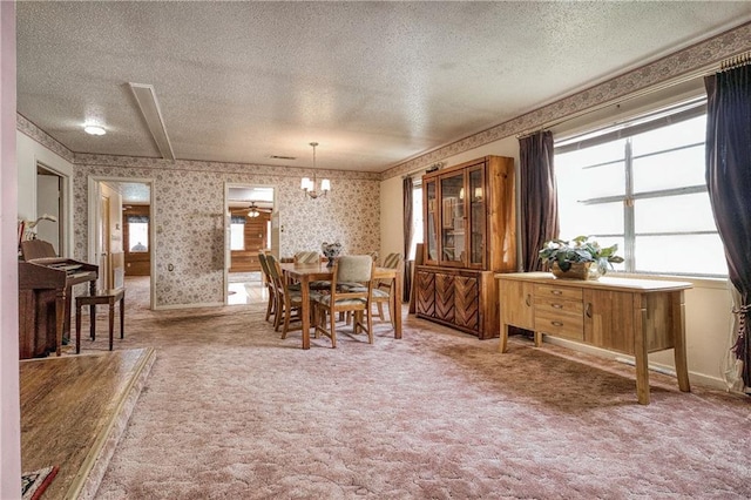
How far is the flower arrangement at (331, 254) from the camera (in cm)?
456.6
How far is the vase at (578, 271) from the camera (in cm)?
297.3
